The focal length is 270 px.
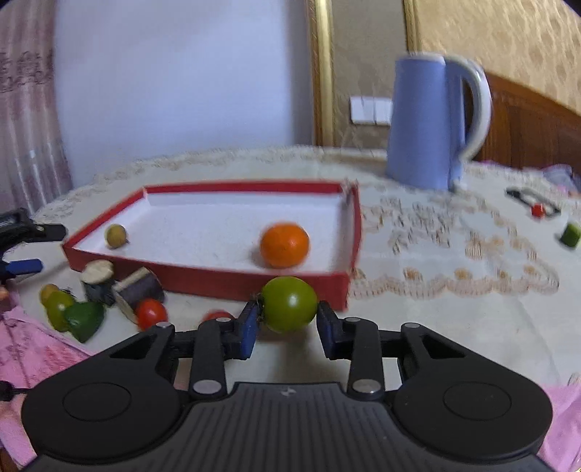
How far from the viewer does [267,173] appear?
0.507 metres

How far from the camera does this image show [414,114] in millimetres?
368

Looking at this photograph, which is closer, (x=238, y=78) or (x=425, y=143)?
(x=425, y=143)

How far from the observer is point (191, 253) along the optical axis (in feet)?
0.883

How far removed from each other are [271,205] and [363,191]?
0.482 feet

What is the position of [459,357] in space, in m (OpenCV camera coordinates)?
(0.052, 0.034, 0.065)

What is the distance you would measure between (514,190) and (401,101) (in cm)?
30.0

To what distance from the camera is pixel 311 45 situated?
2.436 ft

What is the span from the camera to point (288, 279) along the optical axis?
135 millimetres

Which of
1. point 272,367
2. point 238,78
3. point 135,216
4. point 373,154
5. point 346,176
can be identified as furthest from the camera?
point 238,78

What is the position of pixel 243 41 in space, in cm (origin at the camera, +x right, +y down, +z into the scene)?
(-16.7, -75.9, 81.0)

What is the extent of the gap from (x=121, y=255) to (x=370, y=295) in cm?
26.9

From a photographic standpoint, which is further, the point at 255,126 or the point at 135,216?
the point at 255,126

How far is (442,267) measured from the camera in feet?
0.742

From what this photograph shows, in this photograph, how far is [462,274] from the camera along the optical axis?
21.4cm

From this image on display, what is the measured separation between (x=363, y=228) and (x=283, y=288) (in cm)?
19.5

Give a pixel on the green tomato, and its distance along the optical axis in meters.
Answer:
(289,304), 0.127 meters

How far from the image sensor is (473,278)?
0.207 meters
